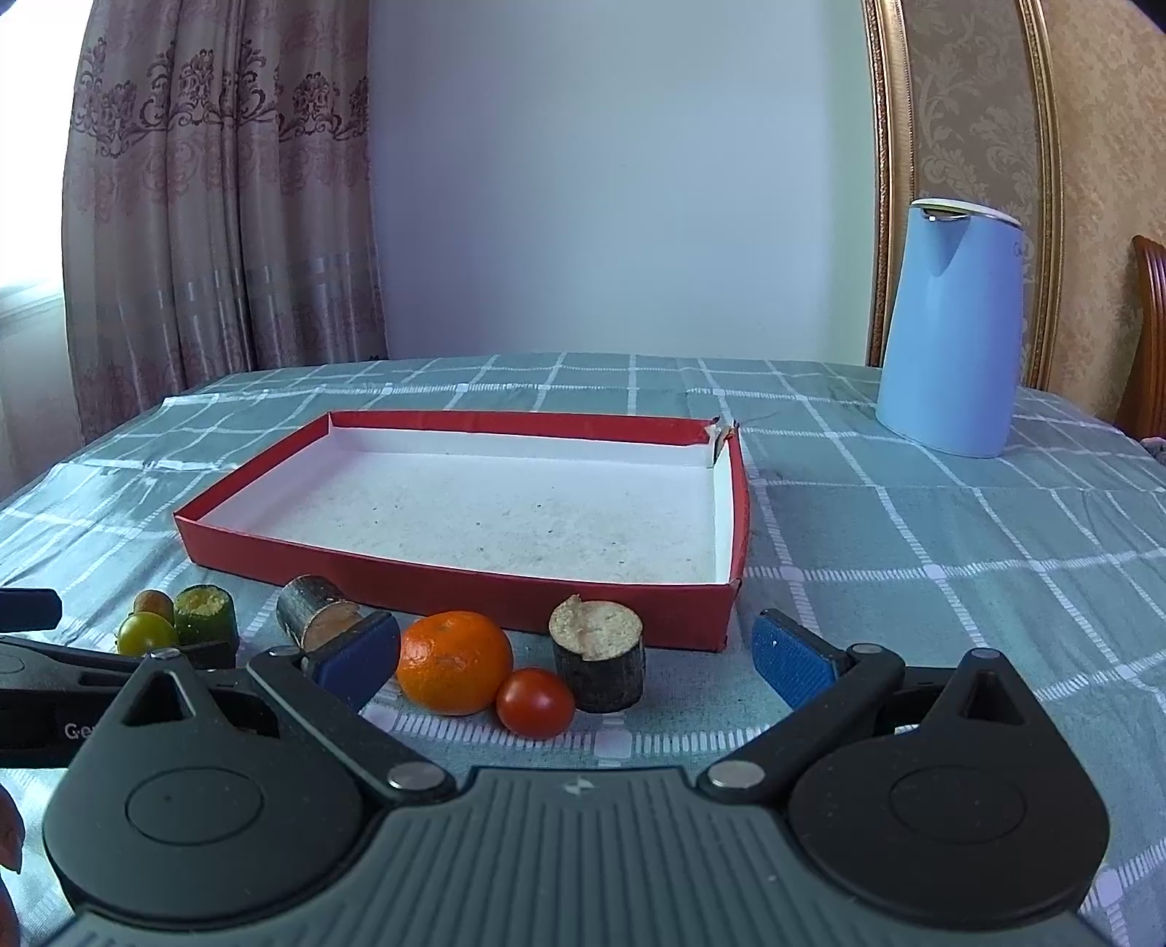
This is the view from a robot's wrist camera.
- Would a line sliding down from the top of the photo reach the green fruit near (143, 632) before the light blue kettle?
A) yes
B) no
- B
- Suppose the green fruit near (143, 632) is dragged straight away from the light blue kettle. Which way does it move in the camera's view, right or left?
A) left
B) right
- A
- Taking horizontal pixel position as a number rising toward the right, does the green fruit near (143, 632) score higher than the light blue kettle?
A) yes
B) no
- B
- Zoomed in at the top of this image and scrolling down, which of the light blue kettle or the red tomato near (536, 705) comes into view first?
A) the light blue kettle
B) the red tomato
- A
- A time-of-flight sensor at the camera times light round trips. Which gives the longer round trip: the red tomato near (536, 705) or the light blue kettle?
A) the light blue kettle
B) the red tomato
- A
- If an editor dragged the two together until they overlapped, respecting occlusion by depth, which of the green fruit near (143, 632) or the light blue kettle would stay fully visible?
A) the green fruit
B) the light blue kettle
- A
